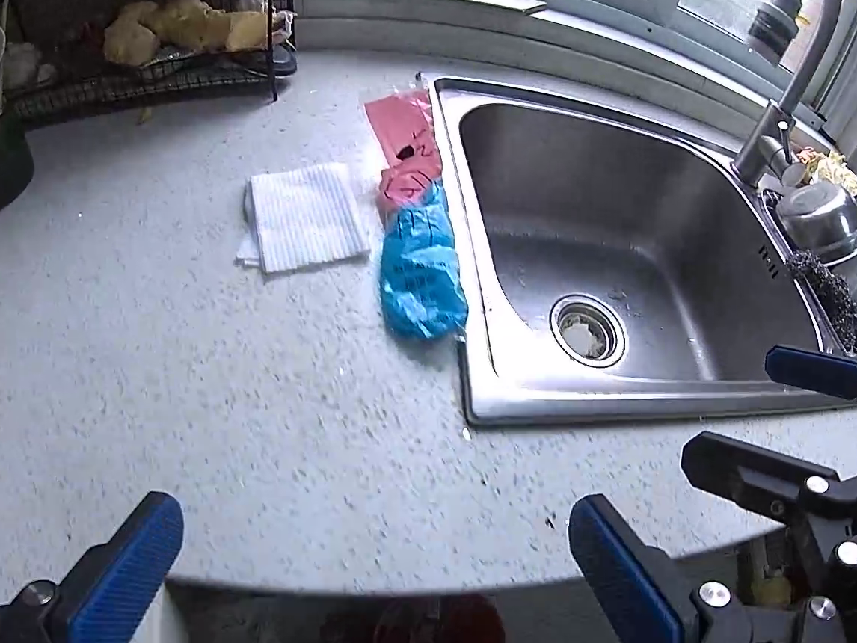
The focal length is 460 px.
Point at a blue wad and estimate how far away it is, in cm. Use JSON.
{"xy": [422, 272], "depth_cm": 26.3}
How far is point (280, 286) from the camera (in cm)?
27.3
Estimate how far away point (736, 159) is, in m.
0.42
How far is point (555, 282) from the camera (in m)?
0.55
